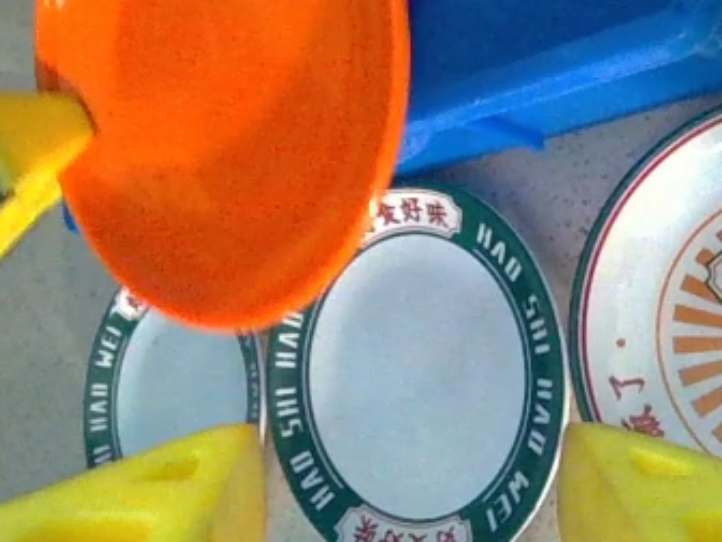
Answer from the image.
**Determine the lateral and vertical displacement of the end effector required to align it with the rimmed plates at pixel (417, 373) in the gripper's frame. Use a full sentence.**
It's 0.007 m to the right and 0.198 m down in the gripper's frame.

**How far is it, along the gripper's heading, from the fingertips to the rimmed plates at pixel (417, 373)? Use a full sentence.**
For the fingertips to be even with the rimmed plates at pixel (417, 373), the arm must advance 0.246 m.

